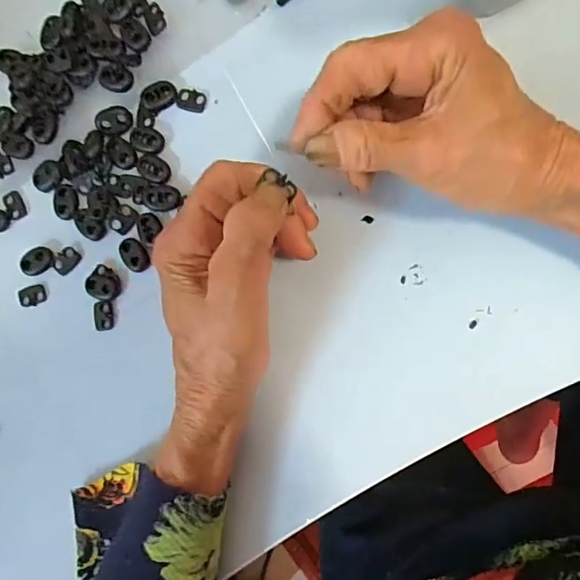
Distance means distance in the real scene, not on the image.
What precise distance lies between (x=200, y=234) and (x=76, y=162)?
13.8cm

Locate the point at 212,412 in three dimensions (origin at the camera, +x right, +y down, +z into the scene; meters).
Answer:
(-0.037, 0.062, 0.238)

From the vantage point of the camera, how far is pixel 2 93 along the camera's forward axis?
350 mm

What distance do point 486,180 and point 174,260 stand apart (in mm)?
145

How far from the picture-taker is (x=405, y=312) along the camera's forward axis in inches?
10.91

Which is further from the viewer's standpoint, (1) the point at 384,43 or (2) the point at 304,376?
(2) the point at 304,376

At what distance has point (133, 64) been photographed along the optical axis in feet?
1.066

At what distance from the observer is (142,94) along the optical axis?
0.327m

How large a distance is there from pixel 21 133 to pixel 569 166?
12.25 inches

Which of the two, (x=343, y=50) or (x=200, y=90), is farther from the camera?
(x=200, y=90)

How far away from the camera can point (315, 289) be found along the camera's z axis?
11.21 inches

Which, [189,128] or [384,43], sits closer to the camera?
[384,43]

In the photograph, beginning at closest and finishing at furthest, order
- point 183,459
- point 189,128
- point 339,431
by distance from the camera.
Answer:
point 183,459, point 339,431, point 189,128

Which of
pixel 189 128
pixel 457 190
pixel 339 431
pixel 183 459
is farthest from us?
pixel 189 128

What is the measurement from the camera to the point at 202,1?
32.7 cm

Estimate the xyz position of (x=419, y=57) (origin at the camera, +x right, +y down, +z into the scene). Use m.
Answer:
(0.055, -0.094, 0.212)

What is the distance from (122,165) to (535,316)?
0.864 feet

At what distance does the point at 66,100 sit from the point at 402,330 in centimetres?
24.7

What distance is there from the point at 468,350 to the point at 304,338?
9.4 centimetres

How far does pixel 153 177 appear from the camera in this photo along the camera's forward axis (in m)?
0.324

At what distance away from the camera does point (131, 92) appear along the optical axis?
0.326m

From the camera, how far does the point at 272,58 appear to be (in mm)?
318

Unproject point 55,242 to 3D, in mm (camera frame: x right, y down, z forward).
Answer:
(-146, -27, 335)
